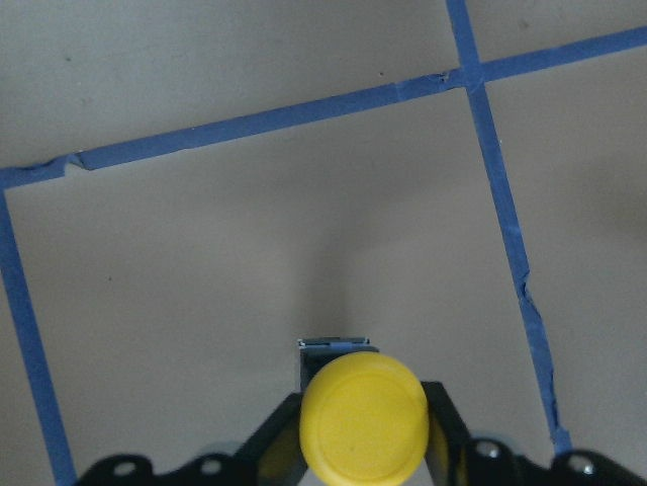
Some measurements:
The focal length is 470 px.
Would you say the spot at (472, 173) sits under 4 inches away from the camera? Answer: nope
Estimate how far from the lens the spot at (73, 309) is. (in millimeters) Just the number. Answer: 226
